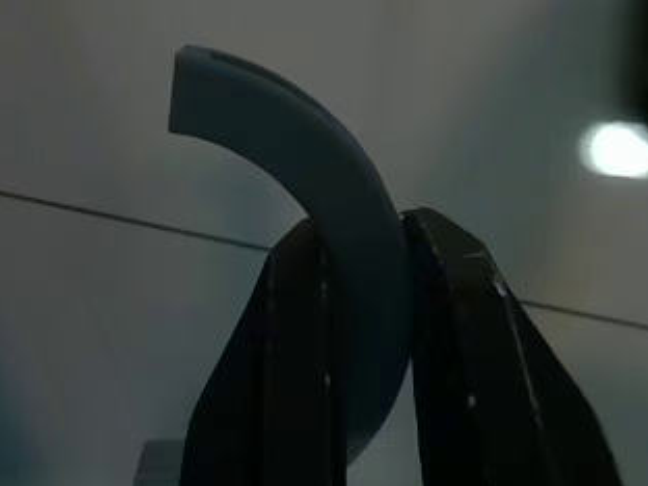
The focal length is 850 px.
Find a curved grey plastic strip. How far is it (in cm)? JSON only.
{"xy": [322, 181], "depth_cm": 9.5}
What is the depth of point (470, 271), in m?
0.088
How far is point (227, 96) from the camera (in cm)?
9.3
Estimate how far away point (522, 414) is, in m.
0.073
